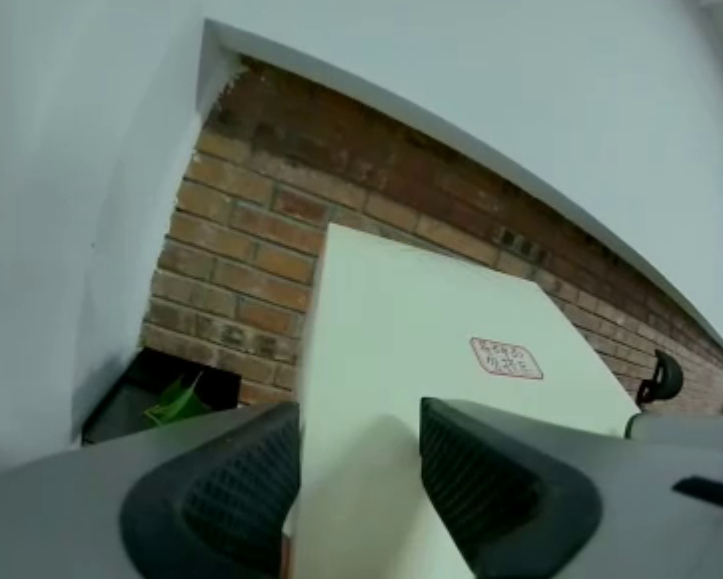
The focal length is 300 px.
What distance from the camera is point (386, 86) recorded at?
0.44 metres

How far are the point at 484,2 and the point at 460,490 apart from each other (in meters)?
0.74

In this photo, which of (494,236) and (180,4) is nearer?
(180,4)

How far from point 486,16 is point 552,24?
196 mm

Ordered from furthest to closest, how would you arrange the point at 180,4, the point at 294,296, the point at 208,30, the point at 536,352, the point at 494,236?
the point at 494,236
the point at 294,296
the point at 208,30
the point at 180,4
the point at 536,352

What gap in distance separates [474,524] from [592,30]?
985 mm

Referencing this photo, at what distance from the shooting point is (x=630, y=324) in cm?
100.8

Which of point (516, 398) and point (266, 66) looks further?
point (266, 66)

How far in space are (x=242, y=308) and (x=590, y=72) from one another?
3.226ft

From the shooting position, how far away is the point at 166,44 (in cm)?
31.7

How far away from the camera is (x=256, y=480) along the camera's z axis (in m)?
0.07

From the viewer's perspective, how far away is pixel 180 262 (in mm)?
560

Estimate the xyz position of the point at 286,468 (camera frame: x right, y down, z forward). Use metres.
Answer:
(-0.024, 0.057, 0.089)

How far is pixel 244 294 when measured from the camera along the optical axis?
1.991ft

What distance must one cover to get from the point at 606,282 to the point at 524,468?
1.19m

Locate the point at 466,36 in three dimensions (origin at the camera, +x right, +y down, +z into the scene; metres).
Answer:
(0.201, -0.470, 0.436)

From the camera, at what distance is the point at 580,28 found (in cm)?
47.7

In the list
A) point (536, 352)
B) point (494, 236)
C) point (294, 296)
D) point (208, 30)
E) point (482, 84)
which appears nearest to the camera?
point (536, 352)

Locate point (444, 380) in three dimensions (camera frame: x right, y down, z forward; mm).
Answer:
(37, 41, 131)

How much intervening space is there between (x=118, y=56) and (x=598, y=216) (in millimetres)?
993

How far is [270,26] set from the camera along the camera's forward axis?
365 millimetres

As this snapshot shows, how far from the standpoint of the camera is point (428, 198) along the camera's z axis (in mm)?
664

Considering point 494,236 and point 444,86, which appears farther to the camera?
point 494,236
